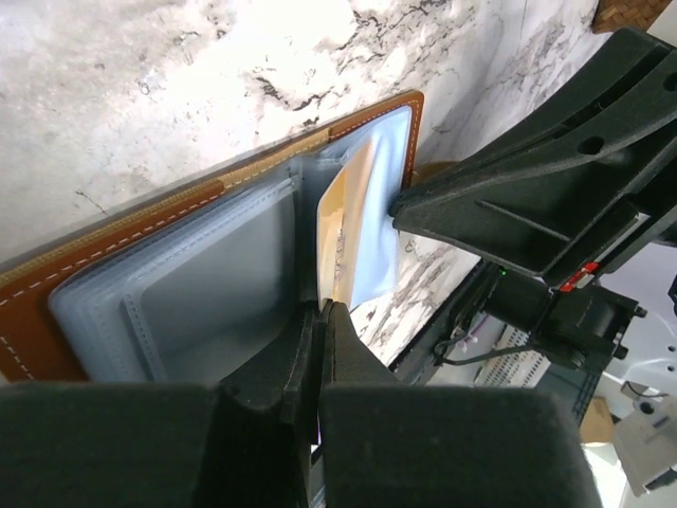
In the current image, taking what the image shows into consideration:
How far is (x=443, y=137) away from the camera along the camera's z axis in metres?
0.21

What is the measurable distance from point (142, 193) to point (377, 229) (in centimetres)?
10.5

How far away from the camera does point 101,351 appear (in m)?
0.09

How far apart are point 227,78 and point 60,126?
0.04 m

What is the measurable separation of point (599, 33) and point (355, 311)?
34.0 centimetres

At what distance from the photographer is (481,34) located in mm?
193

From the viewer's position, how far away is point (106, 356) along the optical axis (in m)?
0.09

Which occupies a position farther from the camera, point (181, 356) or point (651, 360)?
point (651, 360)

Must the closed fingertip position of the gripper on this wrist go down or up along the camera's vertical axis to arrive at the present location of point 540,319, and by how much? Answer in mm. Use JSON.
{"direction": "down", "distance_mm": 45}

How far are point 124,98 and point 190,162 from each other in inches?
0.85

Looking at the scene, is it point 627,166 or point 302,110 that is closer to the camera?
point 302,110

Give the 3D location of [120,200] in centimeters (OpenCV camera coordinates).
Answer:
(-4.8, -1.3, 8.9)

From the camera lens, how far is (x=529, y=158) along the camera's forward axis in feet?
0.55

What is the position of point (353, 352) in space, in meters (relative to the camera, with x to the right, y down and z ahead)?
(0.003, 0.021, 0.094)

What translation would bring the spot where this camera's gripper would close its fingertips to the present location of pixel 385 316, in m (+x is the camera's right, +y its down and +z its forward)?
(0.035, 0.018, 0.119)

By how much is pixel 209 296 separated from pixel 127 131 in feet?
0.14

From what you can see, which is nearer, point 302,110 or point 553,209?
point 302,110

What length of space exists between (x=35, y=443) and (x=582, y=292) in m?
0.48

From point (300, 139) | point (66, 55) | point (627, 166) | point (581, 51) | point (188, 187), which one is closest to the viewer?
point (66, 55)

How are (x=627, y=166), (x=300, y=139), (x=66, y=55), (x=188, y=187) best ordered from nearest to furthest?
(x=66, y=55)
(x=188, y=187)
(x=300, y=139)
(x=627, y=166)

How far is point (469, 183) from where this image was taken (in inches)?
6.68

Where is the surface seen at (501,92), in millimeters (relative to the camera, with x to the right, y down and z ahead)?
(97, -102, 251)

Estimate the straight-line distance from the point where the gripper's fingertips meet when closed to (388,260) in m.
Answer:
0.06

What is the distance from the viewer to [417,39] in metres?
0.15

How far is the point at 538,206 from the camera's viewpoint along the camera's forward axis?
185mm

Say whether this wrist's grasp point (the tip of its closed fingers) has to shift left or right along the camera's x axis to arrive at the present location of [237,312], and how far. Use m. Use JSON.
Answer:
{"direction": "left", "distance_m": 0.024}

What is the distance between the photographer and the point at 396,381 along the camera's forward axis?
79mm
